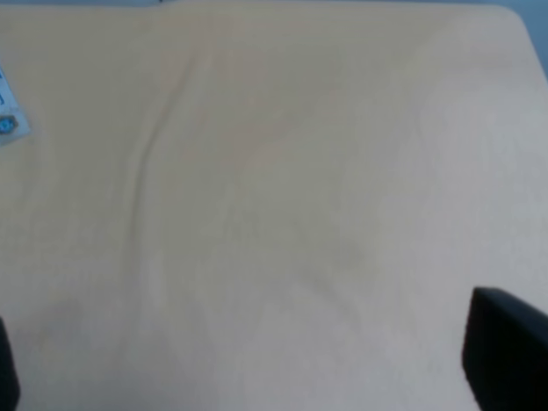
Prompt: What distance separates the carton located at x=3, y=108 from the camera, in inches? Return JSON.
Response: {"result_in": 18.5}

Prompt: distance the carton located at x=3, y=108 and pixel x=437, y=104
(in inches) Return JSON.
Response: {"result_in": 15.7}

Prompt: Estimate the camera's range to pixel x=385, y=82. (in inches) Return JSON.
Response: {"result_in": 21.7}

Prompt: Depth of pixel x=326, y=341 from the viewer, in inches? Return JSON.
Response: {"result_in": 15.4}

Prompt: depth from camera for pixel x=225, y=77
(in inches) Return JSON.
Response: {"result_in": 21.7}

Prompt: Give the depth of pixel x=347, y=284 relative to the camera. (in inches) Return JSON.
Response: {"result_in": 16.4}

